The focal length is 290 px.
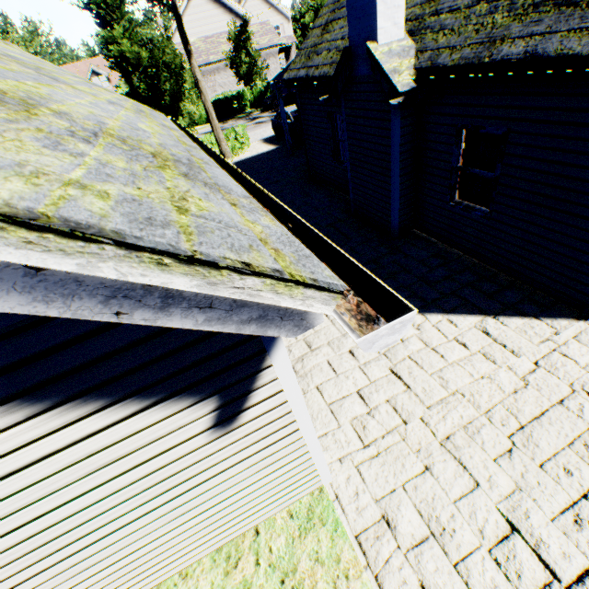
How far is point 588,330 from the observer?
4543 mm

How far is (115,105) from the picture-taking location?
4449mm

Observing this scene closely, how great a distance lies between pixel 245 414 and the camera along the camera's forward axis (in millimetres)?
2328

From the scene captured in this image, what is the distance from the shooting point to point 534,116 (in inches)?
168

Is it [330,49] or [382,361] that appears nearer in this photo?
[382,361]

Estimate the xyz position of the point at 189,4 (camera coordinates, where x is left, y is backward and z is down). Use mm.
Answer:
(12289, -34344, -33861)

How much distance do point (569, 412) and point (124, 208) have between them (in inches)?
206

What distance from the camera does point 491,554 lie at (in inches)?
116

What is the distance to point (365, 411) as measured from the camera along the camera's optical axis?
432 centimetres

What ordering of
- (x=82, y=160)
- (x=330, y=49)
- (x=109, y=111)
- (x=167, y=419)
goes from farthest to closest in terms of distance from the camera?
(x=330, y=49)
(x=109, y=111)
(x=167, y=419)
(x=82, y=160)

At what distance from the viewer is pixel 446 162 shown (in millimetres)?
5961

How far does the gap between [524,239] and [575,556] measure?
4396mm

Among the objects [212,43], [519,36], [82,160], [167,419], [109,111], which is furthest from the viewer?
[212,43]

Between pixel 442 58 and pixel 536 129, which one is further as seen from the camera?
pixel 442 58

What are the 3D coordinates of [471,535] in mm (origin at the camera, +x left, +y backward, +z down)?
(-1856, -3086, 2522)

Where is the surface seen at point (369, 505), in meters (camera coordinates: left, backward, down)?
(-0.88, -3.46, 2.48)

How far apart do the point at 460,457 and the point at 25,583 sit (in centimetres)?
439

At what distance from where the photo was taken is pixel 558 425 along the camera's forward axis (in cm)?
367

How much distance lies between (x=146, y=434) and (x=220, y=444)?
0.63m

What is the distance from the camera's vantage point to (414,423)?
4.05 m

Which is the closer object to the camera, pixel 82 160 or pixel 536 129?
pixel 82 160

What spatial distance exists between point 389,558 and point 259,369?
2724 mm

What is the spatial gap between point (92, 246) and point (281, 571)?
399 centimetres
